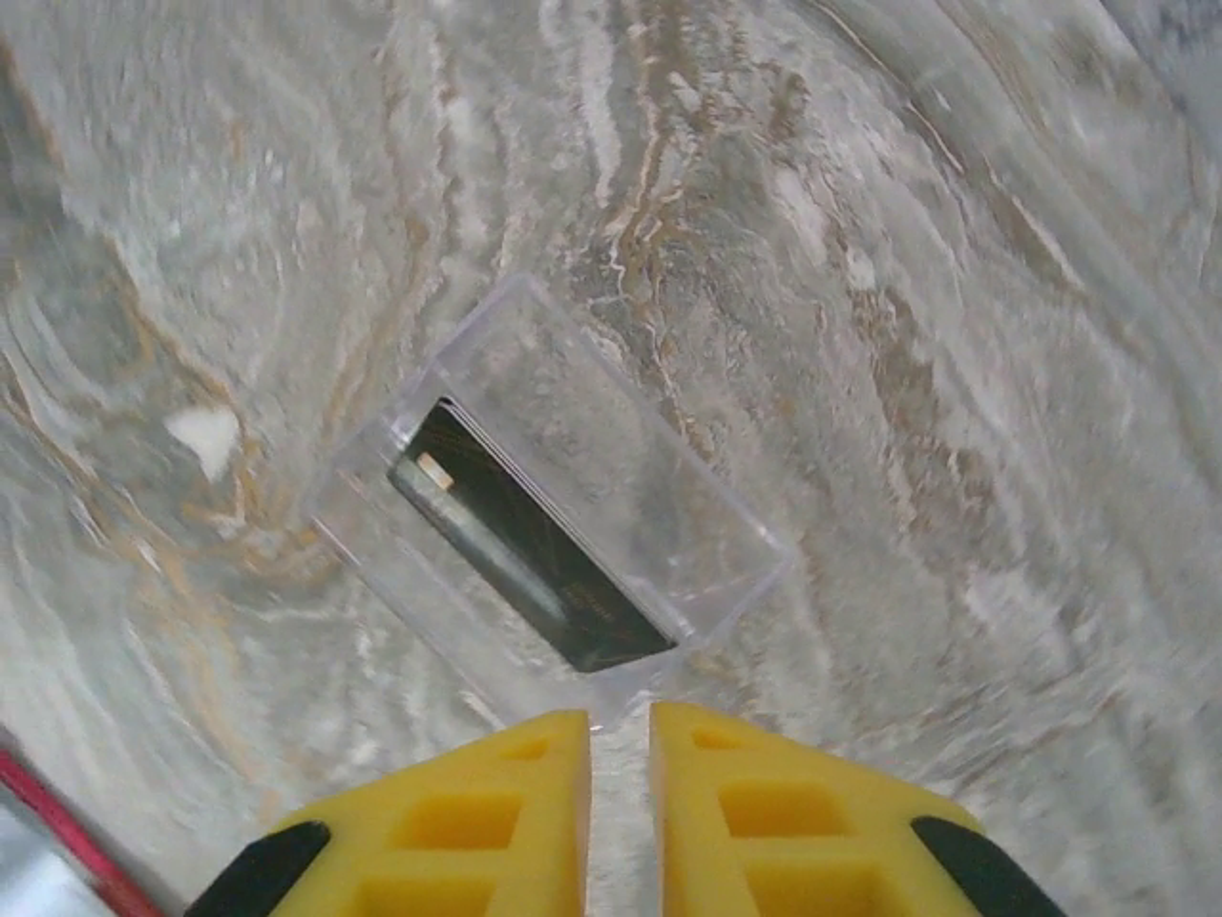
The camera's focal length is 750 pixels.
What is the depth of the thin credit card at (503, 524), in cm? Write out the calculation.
Physical size ≈ 8.6 cm
Edge pixels: (417, 435), (633, 659)
Size in the image = √((633 − 417)² + (659 − 435)²) = 311 px
Distance from the camera = focal length × physical size ÷ size in the image = 750 × 8.6 ÷ 311 = 20.7 cm
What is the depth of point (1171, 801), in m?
0.29
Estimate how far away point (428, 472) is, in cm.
20.9
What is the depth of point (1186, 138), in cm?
33.8
